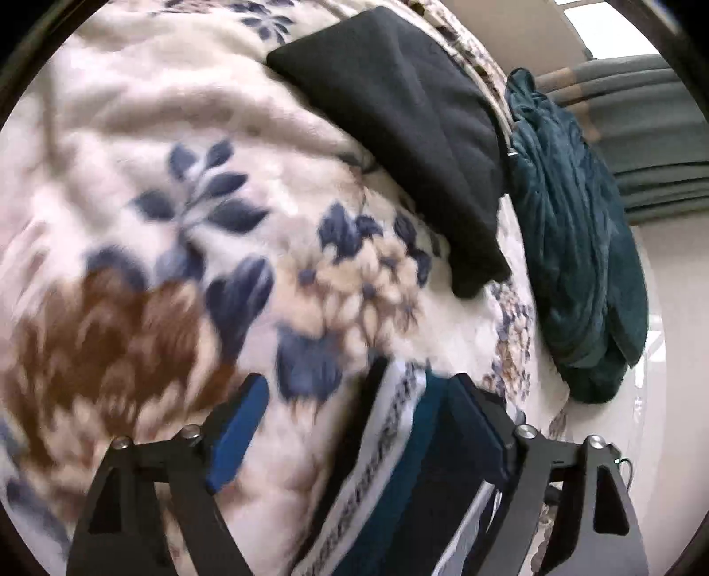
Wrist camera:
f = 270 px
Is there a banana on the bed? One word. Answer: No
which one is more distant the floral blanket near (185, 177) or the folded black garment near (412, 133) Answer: folded black garment
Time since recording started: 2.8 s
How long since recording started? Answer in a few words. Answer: 2.8 seconds
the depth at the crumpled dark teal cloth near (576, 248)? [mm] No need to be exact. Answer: 341
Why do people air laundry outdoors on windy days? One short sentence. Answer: Moving air carries moisture away, so the laundry dries faster.
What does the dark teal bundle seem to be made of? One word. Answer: Fabric
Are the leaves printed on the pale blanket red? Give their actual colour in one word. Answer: Blue
